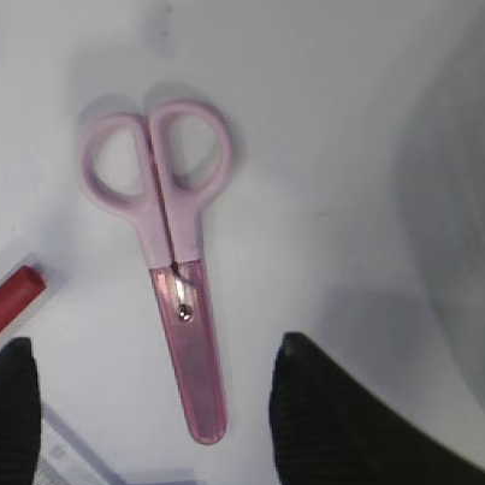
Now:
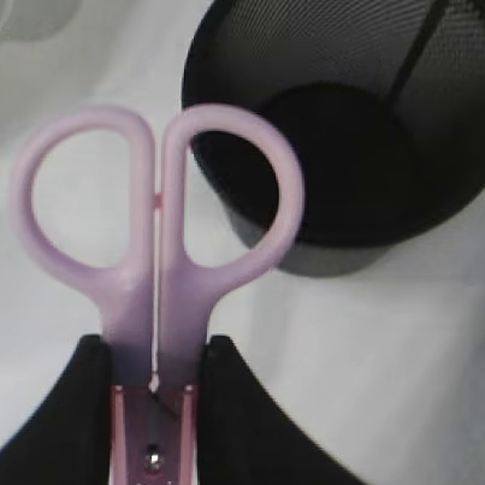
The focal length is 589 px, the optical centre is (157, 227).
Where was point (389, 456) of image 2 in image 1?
[429, 72]
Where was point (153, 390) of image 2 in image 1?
moved
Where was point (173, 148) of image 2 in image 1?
moved
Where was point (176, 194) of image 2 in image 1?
moved
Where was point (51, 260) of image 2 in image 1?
moved
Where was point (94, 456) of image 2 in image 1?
on the gripper
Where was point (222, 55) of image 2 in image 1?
out of view
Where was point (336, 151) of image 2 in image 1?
out of view
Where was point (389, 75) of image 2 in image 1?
out of view
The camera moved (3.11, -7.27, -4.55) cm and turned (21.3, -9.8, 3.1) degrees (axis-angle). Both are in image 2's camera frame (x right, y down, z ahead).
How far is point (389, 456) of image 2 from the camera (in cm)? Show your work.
In image 1: (429, 72)
Lens distortion: small
With the camera's turn undone = (429, 72) rotated by (-21.3, 9.8, -3.1) degrees = (548, 273)
Parallax in y = 273 - 456 = -183 px
Pixels from centre = 273 - 227 = 46 px
Depth = (focal length · move down - pixels from centre · move ahead) / parallax = (589 · (-7.27) - 46 · (-4.55)) / (-183) = (-4282.03 - (-209.3)) / (-183) = -4072.73 / (-183) = 22.3 cm
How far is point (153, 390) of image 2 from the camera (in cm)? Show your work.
In image 1: it moved, so can't triangulate
Depth ≈ 11.8 cm
